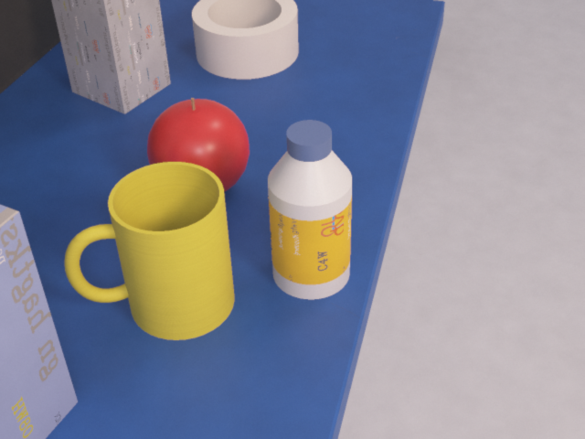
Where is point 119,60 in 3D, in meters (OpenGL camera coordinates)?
(-0.159, 0.146, -0.778)

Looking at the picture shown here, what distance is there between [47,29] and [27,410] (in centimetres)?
50.2

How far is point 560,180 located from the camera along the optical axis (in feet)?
6.76

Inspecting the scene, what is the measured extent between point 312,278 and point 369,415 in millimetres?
1005

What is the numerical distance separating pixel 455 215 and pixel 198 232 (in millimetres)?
1500

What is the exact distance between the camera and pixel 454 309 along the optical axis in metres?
1.75

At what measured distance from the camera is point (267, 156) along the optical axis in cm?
75.4

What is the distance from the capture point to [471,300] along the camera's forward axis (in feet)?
5.79

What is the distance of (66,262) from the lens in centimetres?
56.1

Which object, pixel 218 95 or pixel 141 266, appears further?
pixel 218 95

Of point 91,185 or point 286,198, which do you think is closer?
point 286,198

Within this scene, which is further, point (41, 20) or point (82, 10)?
point (41, 20)

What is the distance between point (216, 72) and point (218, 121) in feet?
0.67

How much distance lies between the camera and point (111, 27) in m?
0.76

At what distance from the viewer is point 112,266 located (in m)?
0.65

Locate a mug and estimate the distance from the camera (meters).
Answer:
(169, 263), 0.545 meters

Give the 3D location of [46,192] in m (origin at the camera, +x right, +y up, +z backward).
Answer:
(-0.211, 0.023, -0.723)

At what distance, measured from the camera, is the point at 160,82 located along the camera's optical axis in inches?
32.97
